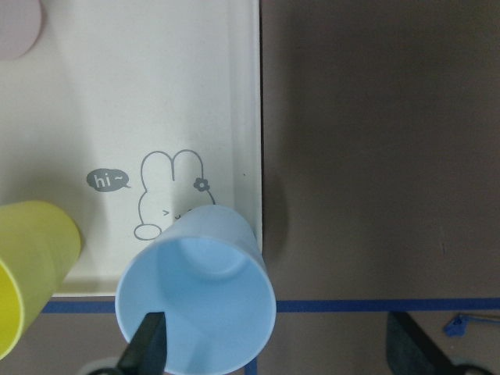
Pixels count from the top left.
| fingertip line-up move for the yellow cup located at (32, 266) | left: 13 cm, up: 1 cm |
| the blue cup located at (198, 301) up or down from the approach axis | down |
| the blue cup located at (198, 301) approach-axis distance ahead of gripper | 7 cm |
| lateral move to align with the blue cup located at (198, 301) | left: 5 cm |
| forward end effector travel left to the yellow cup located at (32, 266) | 3 cm |
